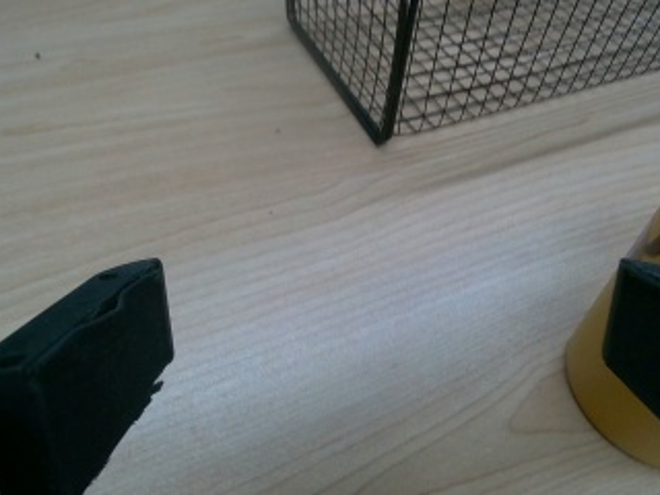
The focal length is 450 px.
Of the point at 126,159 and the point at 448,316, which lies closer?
the point at 448,316

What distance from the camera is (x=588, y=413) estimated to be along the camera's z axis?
152 mm

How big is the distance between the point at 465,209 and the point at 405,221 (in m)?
0.031

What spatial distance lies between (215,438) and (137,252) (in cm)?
8.8

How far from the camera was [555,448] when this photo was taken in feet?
0.485

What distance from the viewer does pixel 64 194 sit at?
0.212 m

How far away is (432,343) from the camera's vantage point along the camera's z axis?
0.170 metres

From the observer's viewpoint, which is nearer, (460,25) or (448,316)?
(448,316)

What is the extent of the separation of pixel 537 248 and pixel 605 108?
5.13 inches

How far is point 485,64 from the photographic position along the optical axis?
29.1 centimetres

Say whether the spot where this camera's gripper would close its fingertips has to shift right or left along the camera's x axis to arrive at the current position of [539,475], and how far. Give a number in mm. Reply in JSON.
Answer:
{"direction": "right", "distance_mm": 55}

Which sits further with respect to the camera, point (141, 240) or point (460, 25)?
point (460, 25)

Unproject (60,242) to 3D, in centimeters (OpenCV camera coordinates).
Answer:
(-11.6, -0.2, 19.5)

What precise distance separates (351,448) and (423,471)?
24mm

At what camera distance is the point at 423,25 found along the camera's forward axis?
12.60 inches

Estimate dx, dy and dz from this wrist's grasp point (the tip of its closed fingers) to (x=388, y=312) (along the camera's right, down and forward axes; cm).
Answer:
(1.1, 1.8, 6.5)

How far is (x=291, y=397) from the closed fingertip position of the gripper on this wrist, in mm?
68

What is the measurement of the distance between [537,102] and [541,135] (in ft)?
0.105

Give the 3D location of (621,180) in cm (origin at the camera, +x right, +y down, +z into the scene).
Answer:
(15.3, -3.5, 22.8)

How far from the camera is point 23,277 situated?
18.4 cm

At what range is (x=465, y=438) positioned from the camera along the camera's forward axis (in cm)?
15.0

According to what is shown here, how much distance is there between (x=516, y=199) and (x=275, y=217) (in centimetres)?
11.8

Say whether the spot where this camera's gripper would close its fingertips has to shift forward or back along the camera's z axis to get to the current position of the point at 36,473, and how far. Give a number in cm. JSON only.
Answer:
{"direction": "back", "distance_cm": 5.5}

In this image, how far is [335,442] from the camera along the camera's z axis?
0.485 ft

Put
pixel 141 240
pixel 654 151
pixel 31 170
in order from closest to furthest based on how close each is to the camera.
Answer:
pixel 141 240 < pixel 31 170 < pixel 654 151

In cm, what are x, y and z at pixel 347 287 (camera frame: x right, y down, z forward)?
(0.7, 1.7, 18.4)

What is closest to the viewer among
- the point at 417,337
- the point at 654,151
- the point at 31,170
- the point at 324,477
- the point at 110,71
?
the point at 324,477
